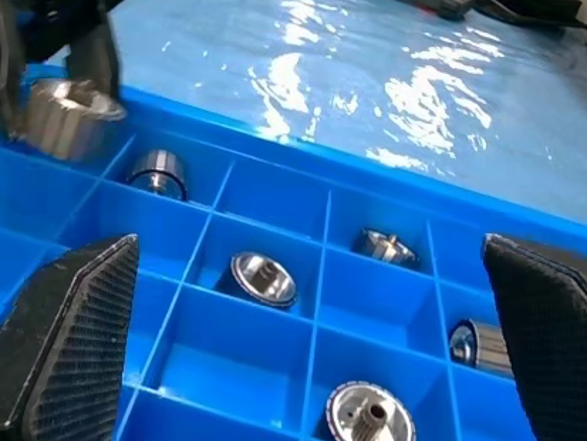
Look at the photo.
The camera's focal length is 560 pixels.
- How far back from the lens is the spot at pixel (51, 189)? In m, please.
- 0.246 m
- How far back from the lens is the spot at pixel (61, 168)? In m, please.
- 0.241 m
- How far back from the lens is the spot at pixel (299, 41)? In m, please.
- 0.593 m
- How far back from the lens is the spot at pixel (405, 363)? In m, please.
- 0.216 m
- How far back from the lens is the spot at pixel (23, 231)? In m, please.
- 0.245 m
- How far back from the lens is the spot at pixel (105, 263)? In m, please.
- 0.084 m
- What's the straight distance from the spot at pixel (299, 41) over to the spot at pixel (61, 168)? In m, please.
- 0.405 m
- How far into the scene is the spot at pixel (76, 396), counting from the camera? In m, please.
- 0.069 m
